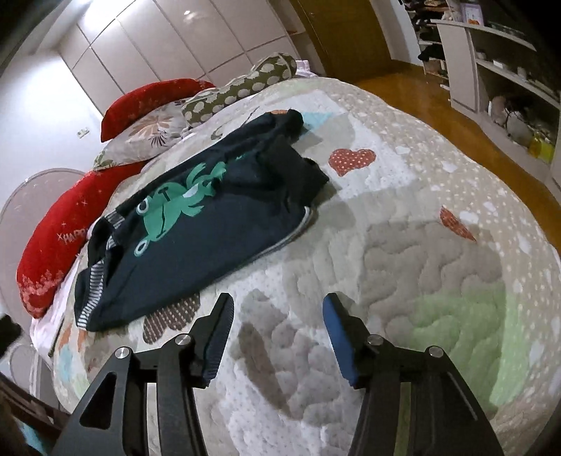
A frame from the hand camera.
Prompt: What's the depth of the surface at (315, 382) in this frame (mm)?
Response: 94

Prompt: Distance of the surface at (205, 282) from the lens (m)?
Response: 0.16

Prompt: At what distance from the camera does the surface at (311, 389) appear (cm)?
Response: 9

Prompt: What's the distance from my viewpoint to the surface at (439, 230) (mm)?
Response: 106

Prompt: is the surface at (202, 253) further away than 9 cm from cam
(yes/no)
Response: yes

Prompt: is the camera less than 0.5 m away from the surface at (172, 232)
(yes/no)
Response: yes

